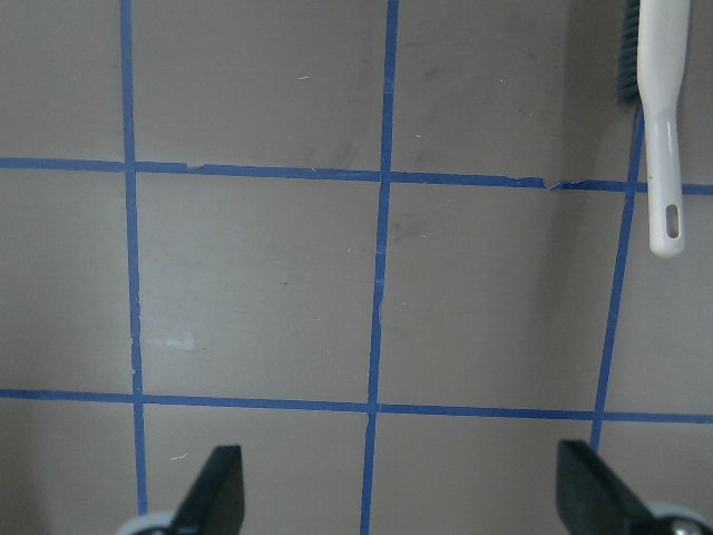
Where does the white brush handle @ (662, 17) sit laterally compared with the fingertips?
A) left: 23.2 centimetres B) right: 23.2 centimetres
B) right: 23.2 centimetres
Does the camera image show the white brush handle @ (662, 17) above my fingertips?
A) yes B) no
A) yes
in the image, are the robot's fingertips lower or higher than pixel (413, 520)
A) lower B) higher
B) higher
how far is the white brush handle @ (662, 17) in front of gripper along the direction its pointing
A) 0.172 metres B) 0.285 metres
B) 0.285 metres
